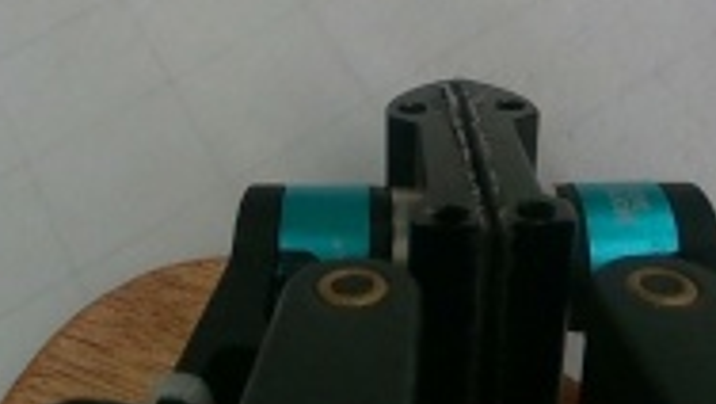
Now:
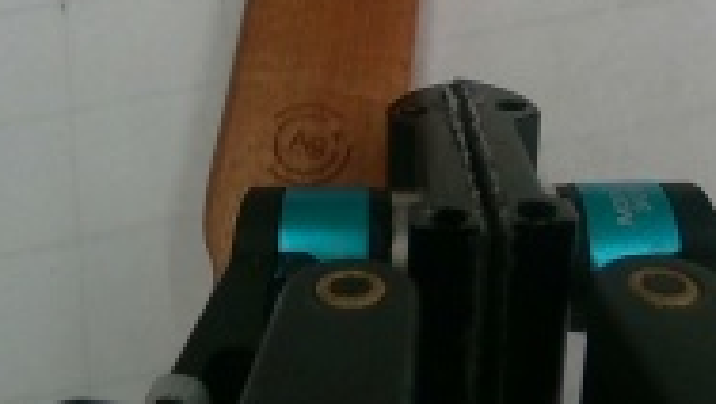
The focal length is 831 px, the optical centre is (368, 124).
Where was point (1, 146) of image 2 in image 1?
out of view
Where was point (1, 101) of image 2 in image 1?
out of view
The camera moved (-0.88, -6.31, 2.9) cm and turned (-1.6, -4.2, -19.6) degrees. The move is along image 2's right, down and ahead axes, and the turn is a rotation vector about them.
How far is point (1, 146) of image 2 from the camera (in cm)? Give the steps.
Same point in image 1: out of view, so can't triangulate
Depth by eye ~ 11.8 cm
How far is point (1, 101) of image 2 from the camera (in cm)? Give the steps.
Same point in image 1: out of view, so can't triangulate
Depth by eye ~ 12.1 cm
